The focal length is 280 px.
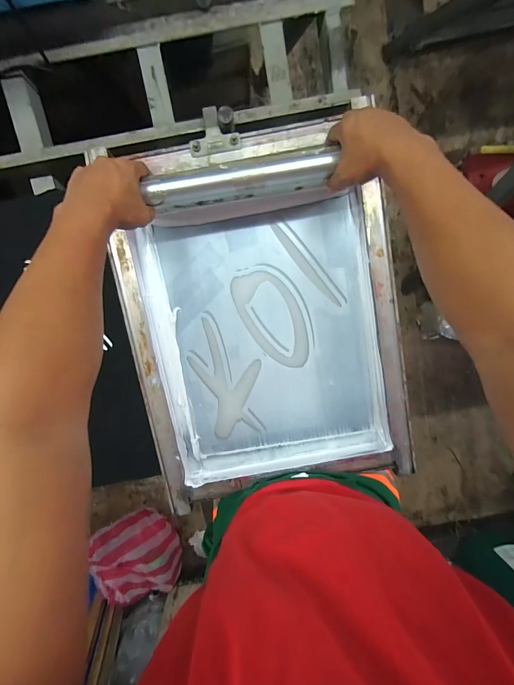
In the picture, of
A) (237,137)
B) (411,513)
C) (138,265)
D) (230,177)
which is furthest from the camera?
(411,513)

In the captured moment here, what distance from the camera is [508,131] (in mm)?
1221

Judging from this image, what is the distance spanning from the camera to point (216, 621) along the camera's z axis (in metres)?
0.202

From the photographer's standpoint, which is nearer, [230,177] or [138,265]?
[230,177]

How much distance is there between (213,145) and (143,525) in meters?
1.609

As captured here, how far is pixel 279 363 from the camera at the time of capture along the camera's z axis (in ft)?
1.791

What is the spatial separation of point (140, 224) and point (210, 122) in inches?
9.30

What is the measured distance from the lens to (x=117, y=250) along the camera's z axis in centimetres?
49.0

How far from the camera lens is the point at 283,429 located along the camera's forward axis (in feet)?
1.856

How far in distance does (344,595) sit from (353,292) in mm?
441

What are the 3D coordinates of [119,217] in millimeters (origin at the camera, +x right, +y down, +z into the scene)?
(-162, -148, 334)

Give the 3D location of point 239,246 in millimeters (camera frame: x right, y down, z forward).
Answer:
(-32, -175, 518)

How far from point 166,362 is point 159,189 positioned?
295 millimetres

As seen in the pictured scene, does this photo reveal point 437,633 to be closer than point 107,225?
Yes

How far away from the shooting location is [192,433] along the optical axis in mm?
564

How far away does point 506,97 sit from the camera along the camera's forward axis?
1.217 meters

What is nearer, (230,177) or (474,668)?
(474,668)

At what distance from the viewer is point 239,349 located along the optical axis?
21.40 inches

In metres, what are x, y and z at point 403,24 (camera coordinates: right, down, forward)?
(0.607, -1.318, 1.173)

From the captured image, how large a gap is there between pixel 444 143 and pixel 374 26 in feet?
1.755

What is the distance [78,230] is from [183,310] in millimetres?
247

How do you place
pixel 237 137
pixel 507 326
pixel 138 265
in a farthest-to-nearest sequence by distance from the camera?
pixel 138 265, pixel 237 137, pixel 507 326

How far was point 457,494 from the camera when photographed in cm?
153.6
